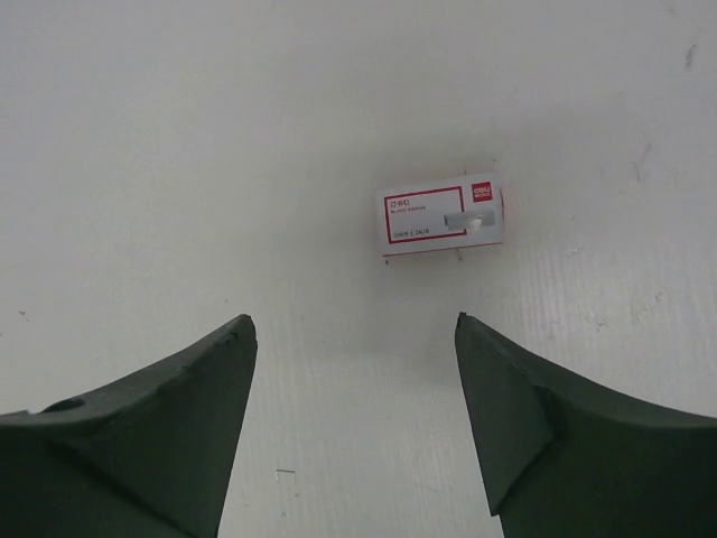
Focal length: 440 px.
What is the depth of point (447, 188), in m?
0.239
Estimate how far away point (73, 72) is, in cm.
30.7
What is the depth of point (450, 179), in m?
0.239
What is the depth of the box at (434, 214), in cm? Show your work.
Actual size ≈ 6.8 cm
Endpoints: (378, 221), (502, 206)
Size in the image = sqrt((502 - 378)^2 + (221 - 206)^2) = 125 px
Depth = focal length * actual size / size in the image = 440 * 6.8 / 125 = 23.9 cm
